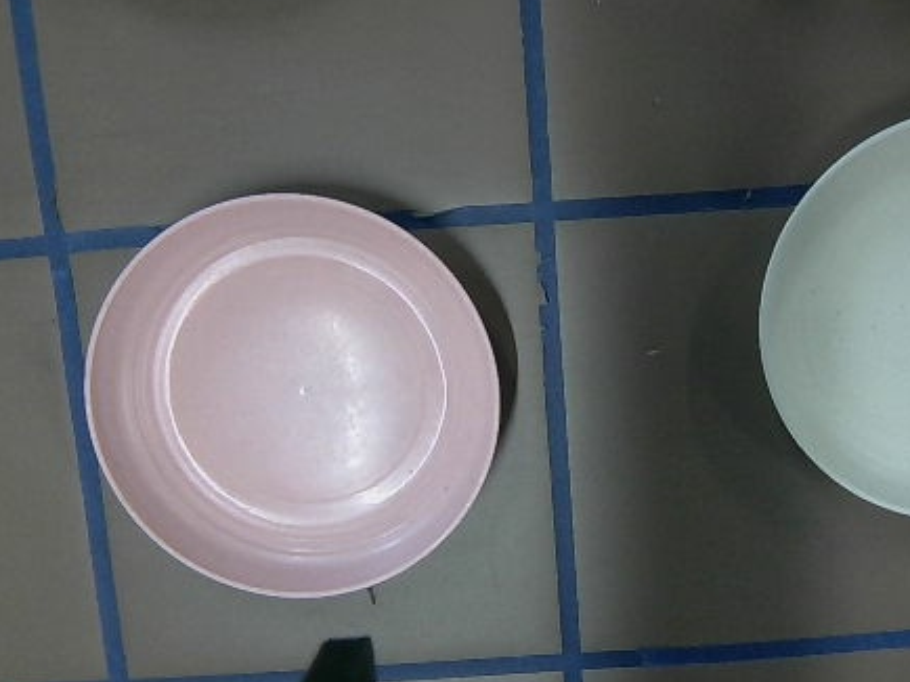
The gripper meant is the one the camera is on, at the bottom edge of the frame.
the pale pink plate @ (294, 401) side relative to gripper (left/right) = left
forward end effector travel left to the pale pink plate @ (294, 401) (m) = 0.34
